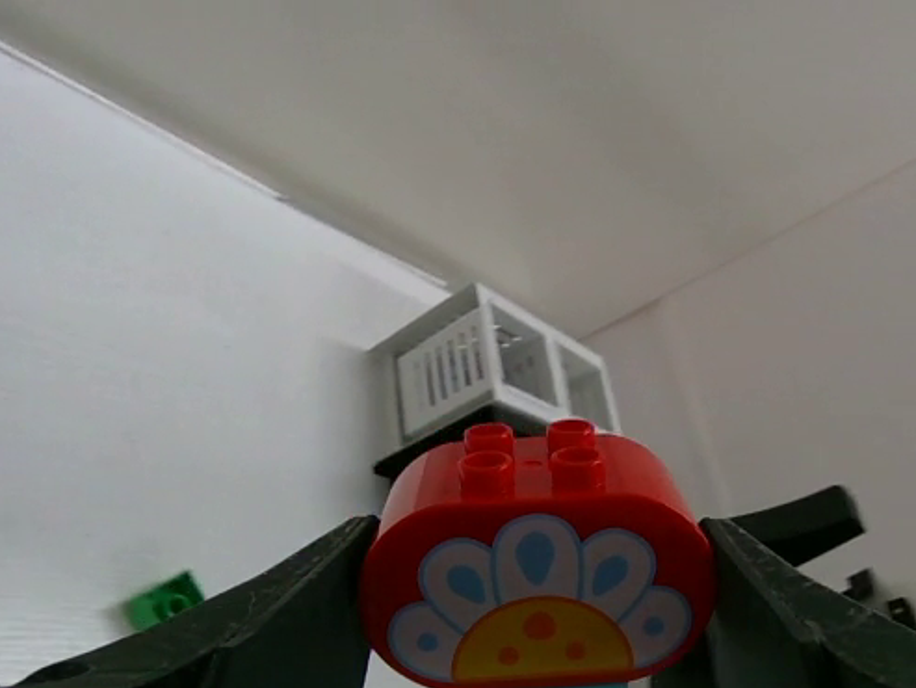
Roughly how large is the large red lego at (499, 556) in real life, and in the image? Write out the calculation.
Physical size ≈ 5.8 cm
Endpoints: (365, 564), (708, 546)
Size in the image = sqrt((708 - 365)^2 + (564 - 546)^2) = 343 px
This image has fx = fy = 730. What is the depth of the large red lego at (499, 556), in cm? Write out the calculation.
Depth = focal length * physical size / size in the image = 730 * 5.8 / 343 = 12.3 cm
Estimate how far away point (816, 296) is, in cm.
81.4
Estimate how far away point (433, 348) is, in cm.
60.3
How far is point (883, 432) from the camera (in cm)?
74.7
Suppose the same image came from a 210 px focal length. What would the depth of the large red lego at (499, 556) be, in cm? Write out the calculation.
Depth = focal length * physical size / size in the image = 210 * 5.8 / 343 = 3.6 cm
